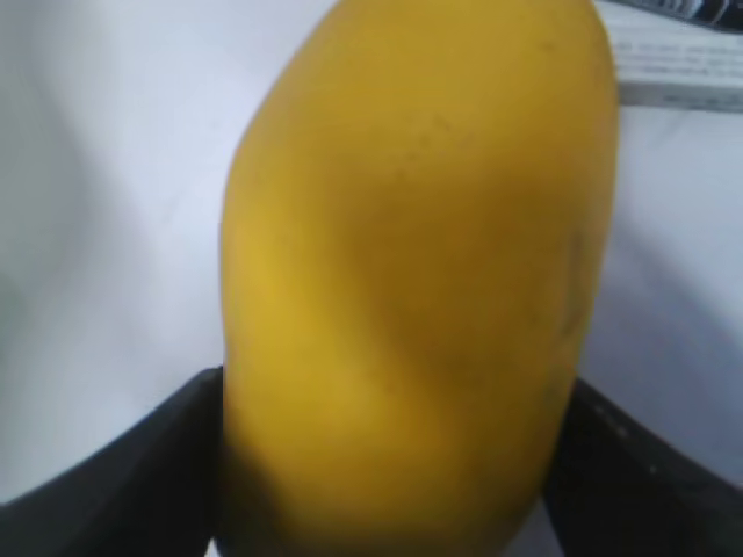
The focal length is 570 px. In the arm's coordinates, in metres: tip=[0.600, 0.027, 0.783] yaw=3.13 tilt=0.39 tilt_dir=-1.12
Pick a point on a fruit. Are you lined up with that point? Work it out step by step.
Fruit: pixel (395, 465)
Spot straight below the gripper: (384, 426)
Error right in the picture ≈ 0.008 m
Error up in the picture ≈ 0.009 m (as if seen from straight overhead; perspective puts the point's pixel below the landing spot)
Picture right, in the arm's axes = (cos(yaw), sin(yaw)) = (cos(3.13), sin(3.13)) = (-1.000, 0.012)
Picture up, in the arm's axes = (-sin(yaw), cos(yaw)) = (-0.012, -1.000)
Move = error right × picture right + error up × picture up = 0.008 × (-1.000, 0.012) + 0.009 × (-0.012, -1.000) = (-0.008, -0.009) m
Goal = tip + move = (0.600, 0.027) + (-0.008, -0.009) = (0.592, 0.018) m
Length of the move = √((-0.008)² + (-0.009)²) = 0.012 m
Lined up (within 0.02 m)? 0.012 < 0.02, so yes
